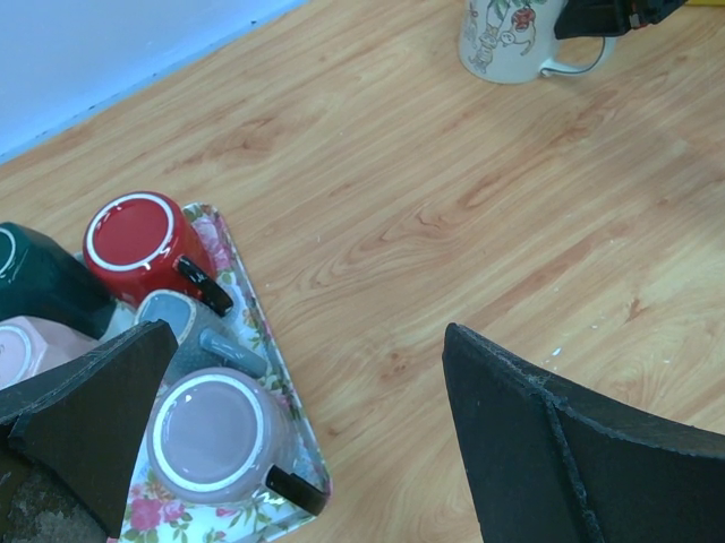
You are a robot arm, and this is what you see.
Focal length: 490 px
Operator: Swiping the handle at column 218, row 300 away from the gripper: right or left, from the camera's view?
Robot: Left
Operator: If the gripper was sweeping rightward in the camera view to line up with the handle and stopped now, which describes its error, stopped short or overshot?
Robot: Overshot
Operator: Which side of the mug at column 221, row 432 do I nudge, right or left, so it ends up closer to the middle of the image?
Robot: Left
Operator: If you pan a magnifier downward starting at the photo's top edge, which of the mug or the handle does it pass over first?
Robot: The handle
